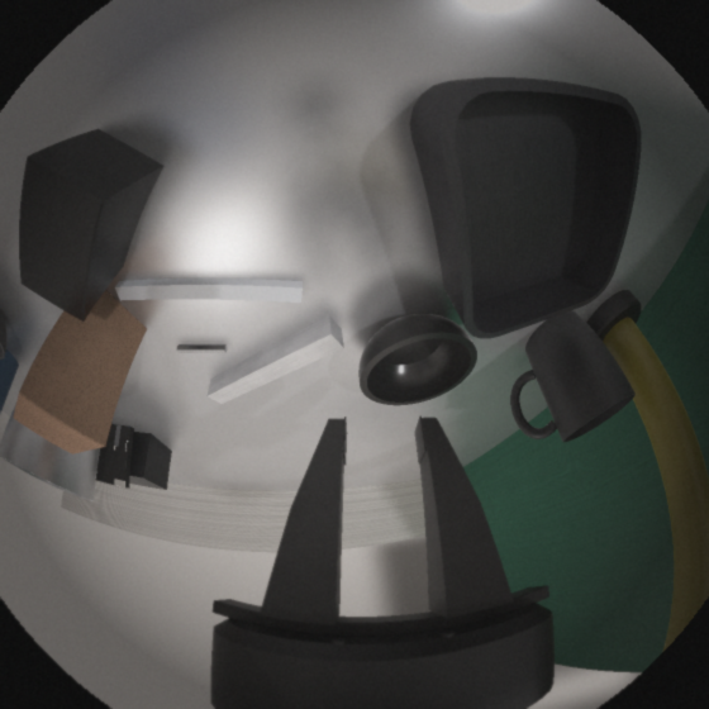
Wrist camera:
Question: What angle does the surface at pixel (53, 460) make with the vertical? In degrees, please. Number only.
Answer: 3

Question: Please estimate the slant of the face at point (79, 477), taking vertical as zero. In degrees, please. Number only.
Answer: 3

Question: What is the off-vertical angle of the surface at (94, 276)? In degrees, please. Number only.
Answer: 1

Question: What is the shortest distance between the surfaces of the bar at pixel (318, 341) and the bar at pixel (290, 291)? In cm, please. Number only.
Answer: 2.2

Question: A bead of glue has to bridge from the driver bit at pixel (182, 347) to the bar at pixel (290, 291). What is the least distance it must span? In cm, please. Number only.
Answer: 4.3

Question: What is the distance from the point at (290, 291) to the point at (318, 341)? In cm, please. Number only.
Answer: 3.4

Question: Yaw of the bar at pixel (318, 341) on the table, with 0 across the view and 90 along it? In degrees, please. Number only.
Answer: 28

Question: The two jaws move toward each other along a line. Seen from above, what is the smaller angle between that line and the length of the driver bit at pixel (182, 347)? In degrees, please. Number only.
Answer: 10

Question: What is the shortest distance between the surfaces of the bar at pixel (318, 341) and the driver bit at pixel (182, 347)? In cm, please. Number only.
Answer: 1.7

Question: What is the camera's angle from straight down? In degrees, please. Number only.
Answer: 52

